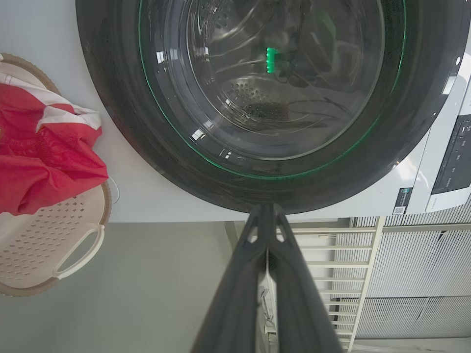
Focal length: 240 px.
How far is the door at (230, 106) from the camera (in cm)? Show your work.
Physical size ≈ 48.5 cm
Endpoints: (104, 106), (441, 106)
Size in pixels = 441 - 104 = 337 px
Depth = focal length × physical size / size in pixels = 240 × 48.5 / 337 = 34.5 cm
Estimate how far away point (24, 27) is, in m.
0.334
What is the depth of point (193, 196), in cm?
48.0
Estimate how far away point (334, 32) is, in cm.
32.7
